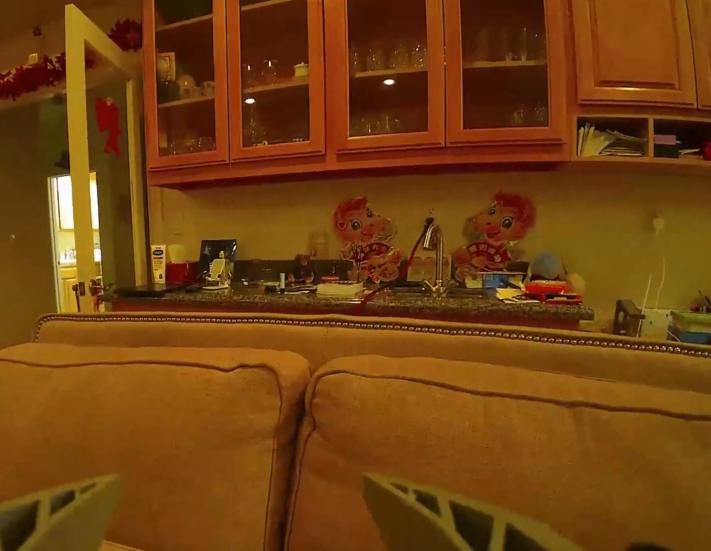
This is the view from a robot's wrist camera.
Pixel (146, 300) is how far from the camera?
1.74 meters
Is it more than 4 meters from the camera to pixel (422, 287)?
no
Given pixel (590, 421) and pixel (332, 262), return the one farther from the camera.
pixel (332, 262)
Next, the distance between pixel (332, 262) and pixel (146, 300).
0.89 meters
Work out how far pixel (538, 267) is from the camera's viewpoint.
2.01 meters
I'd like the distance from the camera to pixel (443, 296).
1.85 meters
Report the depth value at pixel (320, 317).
0.90 meters
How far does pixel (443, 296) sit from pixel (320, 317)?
1.02 meters
